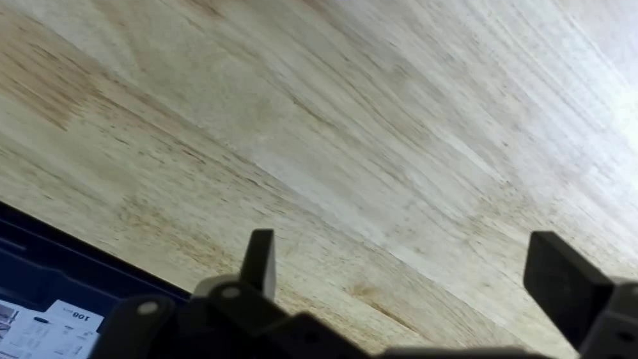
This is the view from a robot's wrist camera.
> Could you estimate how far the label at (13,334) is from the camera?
I'd say 25.3 inches.
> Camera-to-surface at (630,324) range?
About 3.7 inches.
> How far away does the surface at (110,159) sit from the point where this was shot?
Close to 12.1 inches.
